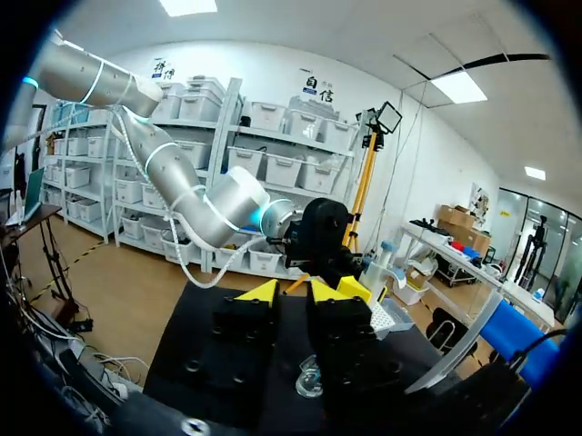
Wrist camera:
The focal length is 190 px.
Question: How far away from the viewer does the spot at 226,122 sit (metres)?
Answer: 1.376

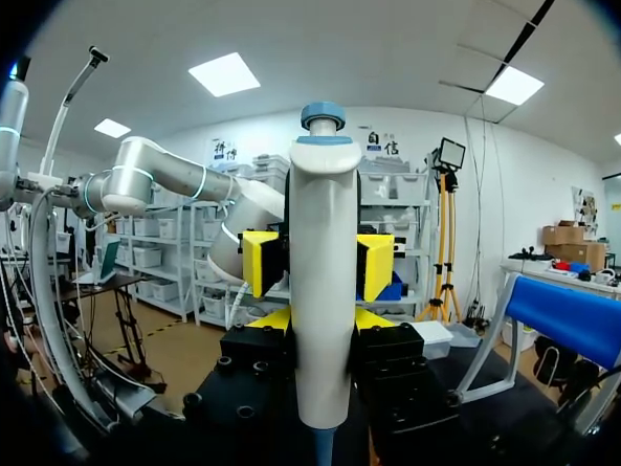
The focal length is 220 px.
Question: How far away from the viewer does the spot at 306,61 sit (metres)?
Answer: 1.584

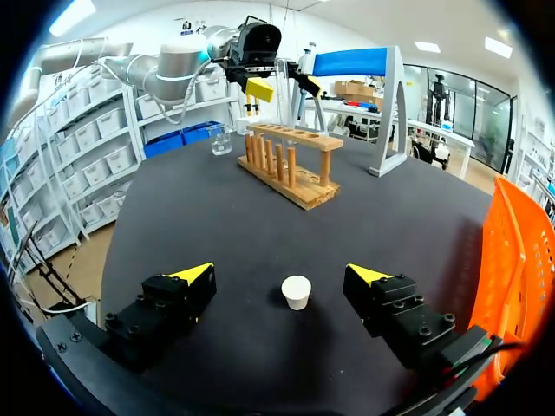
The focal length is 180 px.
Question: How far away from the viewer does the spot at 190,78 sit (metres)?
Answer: 0.301

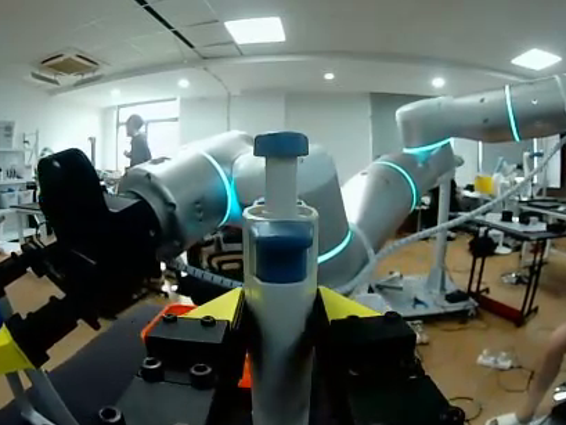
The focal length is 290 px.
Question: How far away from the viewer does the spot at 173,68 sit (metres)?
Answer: 3.505

